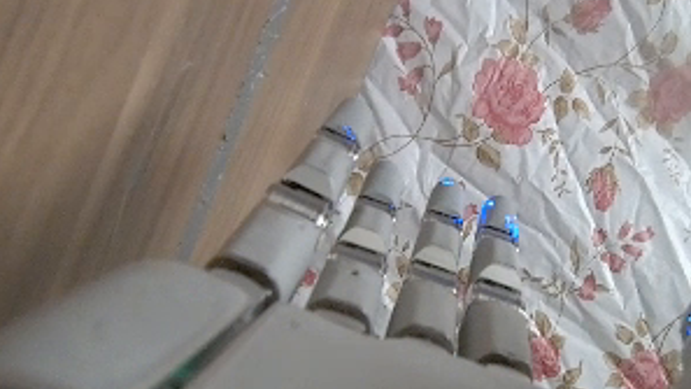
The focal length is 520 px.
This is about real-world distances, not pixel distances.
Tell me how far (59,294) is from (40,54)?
0.080 meters

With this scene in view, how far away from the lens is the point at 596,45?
0.494 meters

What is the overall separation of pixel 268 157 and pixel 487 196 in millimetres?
249

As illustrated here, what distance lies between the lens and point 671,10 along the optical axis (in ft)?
1.542

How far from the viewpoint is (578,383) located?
0.495 m

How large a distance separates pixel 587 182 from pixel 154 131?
1.370ft

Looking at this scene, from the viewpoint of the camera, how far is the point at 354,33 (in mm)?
427

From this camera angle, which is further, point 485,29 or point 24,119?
point 485,29

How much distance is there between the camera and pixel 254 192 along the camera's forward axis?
0.344m

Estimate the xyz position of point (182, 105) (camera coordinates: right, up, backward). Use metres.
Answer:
(-0.059, 0.031, -0.225)

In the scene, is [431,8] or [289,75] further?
[431,8]

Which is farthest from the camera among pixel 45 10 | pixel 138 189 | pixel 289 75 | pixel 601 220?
pixel 601 220

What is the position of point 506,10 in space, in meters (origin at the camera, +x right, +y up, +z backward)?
(0.164, 0.173, -0.513)

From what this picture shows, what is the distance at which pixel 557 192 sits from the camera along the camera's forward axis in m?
0.496

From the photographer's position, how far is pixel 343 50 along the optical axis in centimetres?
41.0

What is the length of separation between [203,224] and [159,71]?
0.104m

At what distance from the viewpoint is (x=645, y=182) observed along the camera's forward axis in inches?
18.99

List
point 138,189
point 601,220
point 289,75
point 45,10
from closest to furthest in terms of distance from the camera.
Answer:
point 45,10 < point 138,189 < point 289,75 < point 601,220

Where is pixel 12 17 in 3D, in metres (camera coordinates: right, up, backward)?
(-0.071, 0.036, -0.141)

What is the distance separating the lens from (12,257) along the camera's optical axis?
172mm

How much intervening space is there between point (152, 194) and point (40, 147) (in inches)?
2.59

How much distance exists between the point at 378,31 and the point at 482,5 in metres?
0.112

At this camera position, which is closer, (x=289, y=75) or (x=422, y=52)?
(x=289, y=75)
